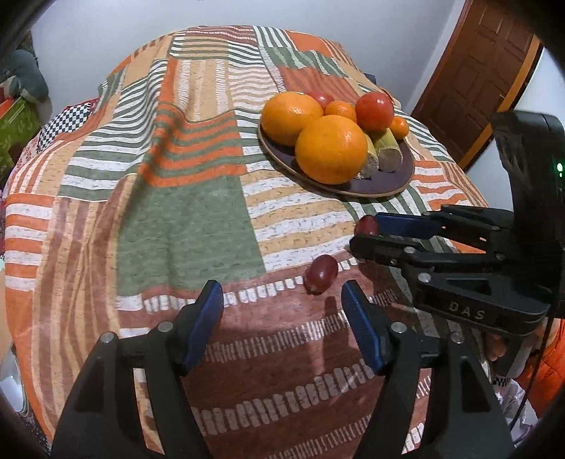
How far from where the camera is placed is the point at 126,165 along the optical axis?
0.590ft

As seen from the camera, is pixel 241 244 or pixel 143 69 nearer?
pixel 241 244

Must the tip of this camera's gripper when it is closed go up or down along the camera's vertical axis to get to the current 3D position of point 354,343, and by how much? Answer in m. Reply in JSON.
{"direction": "down", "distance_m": 0.039}

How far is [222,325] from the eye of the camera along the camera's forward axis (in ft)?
0.390

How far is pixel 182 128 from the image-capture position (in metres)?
0.220

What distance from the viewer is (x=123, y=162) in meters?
0.178

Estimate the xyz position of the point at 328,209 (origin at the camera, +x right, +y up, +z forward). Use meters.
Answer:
(0.038, 0.016, 0.181)

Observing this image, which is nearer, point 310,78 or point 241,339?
point 241,339

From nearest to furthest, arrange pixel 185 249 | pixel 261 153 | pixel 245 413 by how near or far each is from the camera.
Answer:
pixel 245 413, pixel 185 249, pixel 261 153

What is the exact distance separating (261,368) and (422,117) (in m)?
2.382

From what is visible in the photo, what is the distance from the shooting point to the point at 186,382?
8.8 cm

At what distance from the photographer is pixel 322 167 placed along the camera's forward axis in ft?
0.541

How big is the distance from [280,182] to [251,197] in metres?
0.031

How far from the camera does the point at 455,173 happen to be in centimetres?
28.7

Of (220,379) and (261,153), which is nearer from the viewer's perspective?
(220,379)

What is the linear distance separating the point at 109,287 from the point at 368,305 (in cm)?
15.0

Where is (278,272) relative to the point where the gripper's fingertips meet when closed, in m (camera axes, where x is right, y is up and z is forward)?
(-0.003, 0.005, 0.014)

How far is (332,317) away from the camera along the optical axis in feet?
0.429

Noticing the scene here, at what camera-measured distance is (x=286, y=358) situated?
4.41 inches

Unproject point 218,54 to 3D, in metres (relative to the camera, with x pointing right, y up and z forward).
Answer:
(-0.126, 0.337, 0.309)

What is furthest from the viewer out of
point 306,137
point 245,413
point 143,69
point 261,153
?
point 143,69

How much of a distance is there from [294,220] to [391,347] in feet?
0.401

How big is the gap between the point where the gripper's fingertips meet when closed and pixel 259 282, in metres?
0.018

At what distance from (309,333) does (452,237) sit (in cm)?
13.3

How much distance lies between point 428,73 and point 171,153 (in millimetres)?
2351

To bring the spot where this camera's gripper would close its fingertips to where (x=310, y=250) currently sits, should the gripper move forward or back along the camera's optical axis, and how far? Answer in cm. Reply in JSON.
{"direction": "forward", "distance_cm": 2.7}

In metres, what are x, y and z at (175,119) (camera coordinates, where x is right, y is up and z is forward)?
(-0.121, 0.123, 0.201)
